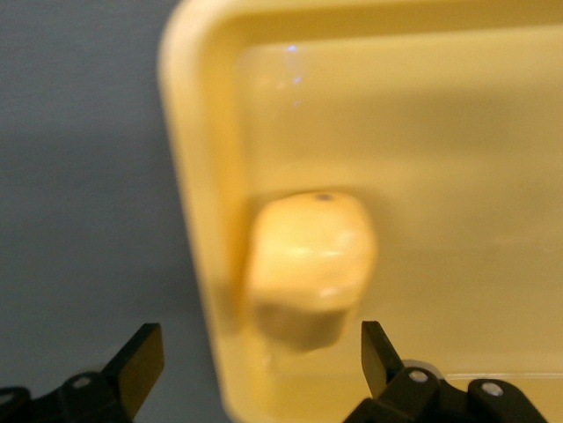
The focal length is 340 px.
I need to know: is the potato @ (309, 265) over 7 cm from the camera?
Yep
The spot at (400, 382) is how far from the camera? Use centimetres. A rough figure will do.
About 10 cm from the camera.
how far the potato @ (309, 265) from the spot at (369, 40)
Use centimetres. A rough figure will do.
~11 cm
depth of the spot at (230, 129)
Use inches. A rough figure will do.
7 in.
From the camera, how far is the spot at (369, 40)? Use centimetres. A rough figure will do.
About 16 cm from the camera.
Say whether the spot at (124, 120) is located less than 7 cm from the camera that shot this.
Nope
